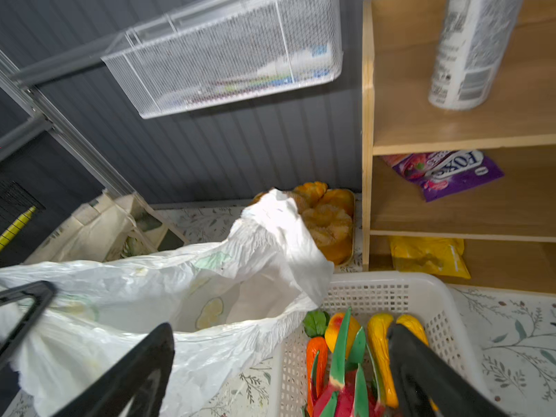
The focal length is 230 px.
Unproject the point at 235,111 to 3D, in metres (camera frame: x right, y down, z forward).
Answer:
(-0.103, -0.220, 0.560)

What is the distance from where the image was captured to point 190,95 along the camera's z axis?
41.8 centimetres

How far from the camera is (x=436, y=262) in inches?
16.95

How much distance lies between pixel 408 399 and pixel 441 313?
33.9cm

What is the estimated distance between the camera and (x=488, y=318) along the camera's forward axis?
391 mm

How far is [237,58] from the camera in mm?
379

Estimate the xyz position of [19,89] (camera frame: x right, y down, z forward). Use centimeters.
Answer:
(-67.3, -29.2, 61.2)

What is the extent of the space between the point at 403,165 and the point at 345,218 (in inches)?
5.99

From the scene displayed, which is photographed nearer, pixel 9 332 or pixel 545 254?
pixel 9 332

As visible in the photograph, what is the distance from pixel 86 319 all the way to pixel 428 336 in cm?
45.6

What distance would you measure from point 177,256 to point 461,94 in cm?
33.5

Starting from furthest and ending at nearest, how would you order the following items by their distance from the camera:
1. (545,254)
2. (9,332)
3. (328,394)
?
1. (545,254)
2. (328,394)
3. (9,332)

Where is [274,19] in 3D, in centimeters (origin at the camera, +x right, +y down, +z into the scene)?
(-0.5, -24.6, 31.9)

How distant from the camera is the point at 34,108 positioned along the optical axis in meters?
0.644

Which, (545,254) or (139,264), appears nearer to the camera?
(139,264)

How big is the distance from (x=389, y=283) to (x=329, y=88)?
36.6cm

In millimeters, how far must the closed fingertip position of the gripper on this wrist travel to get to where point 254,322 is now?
113

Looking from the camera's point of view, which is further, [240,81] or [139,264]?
[240,81]

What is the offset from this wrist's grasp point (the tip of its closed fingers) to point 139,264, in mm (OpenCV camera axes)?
(-142, 5, 148)

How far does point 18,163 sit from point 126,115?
0.982ft

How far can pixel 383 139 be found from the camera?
10.04 inches

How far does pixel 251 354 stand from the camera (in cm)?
21.0

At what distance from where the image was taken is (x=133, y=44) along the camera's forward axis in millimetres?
457

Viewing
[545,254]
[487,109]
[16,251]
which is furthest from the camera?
[16,251]

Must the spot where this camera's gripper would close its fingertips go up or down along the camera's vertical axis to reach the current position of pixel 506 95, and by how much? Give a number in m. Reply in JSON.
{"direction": "up", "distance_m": 0.165}

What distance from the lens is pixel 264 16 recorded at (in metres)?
0.320

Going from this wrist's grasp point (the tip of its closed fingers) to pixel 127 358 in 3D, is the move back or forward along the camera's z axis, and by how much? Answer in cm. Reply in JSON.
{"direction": "back", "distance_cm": 2.0}
